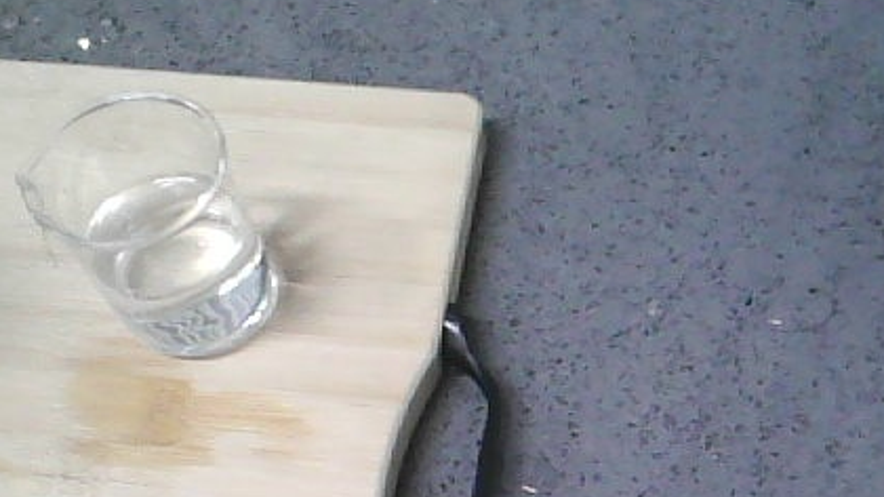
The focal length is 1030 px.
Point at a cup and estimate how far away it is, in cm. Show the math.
Position in the image: (97, 203)
Edge pixels: (78, 116), (261, 325)
Size in the image = sqrt((261 - 78)^2 + (325 - 116)^2) = 278 px
True size ≈ 7.2 cm
Depth = focal length * true size / size in the image = 1030 * 7.2 / 278 = 26.7 cm
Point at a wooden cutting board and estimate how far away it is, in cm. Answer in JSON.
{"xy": [45, 460], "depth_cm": 28.3}
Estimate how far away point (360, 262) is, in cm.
31.3
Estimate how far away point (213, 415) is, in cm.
28.8
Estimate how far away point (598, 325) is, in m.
0.321
